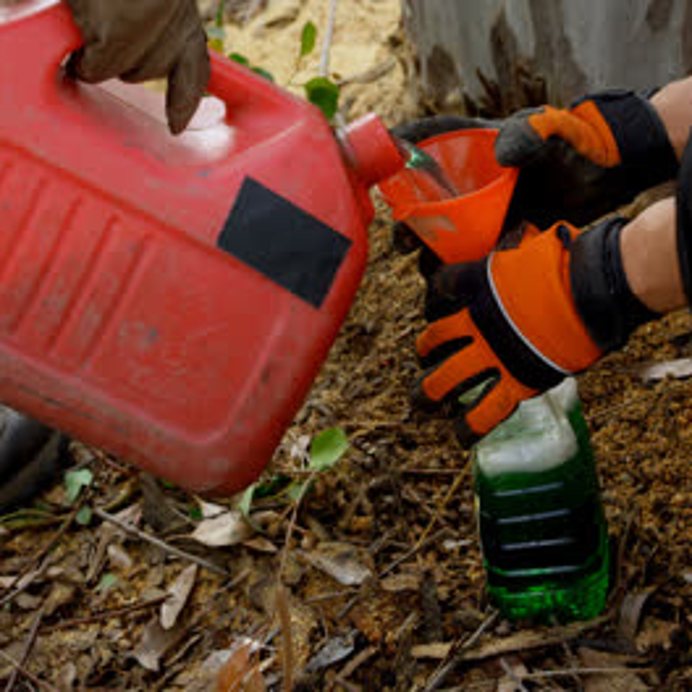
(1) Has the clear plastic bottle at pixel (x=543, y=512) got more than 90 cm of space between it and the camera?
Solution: Yes.
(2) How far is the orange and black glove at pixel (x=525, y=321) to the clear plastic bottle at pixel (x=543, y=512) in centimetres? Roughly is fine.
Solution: 17
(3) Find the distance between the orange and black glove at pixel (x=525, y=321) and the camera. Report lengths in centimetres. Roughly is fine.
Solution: 107
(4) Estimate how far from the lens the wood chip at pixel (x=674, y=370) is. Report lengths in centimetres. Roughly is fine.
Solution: 129
